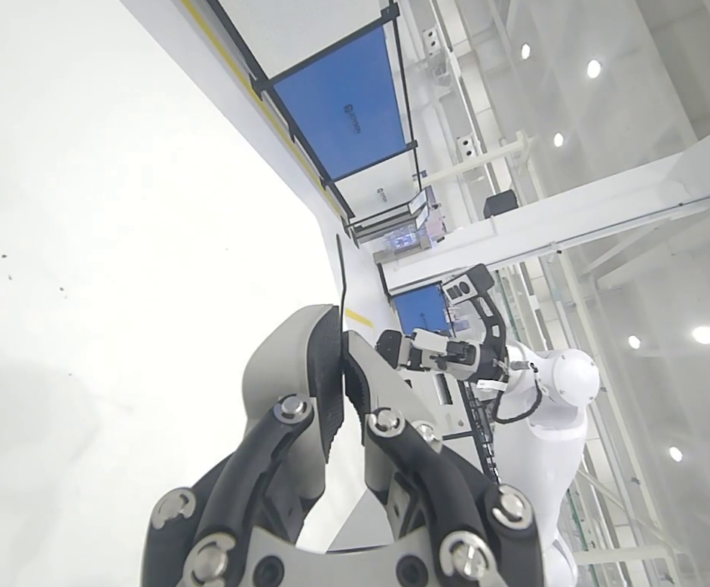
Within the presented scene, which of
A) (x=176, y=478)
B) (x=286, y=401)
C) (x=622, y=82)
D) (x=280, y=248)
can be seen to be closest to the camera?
(x=286, y=401)

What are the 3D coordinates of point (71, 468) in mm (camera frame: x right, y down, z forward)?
(-149, 91, 161)

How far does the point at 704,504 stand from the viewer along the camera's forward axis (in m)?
3.317

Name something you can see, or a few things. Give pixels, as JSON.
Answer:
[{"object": "thin black zip tie", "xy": [344, 288]}]

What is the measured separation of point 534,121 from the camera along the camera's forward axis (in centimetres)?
454.0

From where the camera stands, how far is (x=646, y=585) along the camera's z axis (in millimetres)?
3819

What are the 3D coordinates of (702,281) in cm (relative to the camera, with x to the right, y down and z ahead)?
(314.3, -11.3, 318.2)

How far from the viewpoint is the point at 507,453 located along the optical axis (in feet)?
1.530

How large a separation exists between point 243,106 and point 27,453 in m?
2.457

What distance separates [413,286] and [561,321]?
219.8cm

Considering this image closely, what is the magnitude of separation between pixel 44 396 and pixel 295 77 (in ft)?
8.957

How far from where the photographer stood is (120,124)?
28.5 centimetres

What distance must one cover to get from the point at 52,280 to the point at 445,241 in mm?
3898

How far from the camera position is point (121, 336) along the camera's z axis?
0.218m

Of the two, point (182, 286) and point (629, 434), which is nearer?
point (182, 286)

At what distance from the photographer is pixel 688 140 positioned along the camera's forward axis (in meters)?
3.013

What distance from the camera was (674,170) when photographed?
3.033 metres

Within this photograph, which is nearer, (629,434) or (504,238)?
(504,238)
